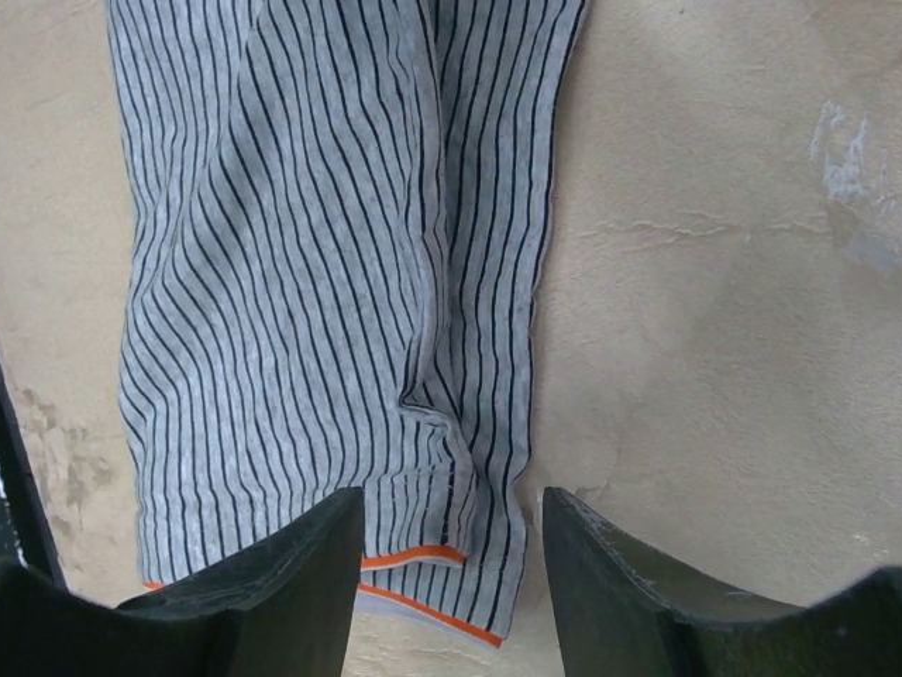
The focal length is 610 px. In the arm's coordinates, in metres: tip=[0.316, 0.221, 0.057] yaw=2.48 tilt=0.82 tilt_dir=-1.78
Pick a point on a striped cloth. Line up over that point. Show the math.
Striped cloth: pixel (336, 123)
Going straight down, the gripper lands at: (512, 459)
Offset right in the image: about -0.054 m
Offset up in the image: about 0.106 m
Image right, in the arm's axes = (cos(yaw), sin(yaw)) = (cos(2.48), sin(2.48)) = (-0.789, 0.614)
Image up, in the arm's axes = (-sin(yaw), cos(yaw)) = (-0.614, -0.789)
Move = offset right * image right + offset up * image up = -0.054 * (-0.789, 0.614) + 0.106 * (-0.614, -0.789) = (-0.022, -0.117) m
New position = tip + move = (0.316, 0.221) + (-0.022, -0.117) = (0.294, 0.104) m
Length of the move = sqrt((-0.022)^2 + (-0.117)^2) = 0.119 m
Lined up already (within 0.02 m)? 0.119 >= 0.02, so no
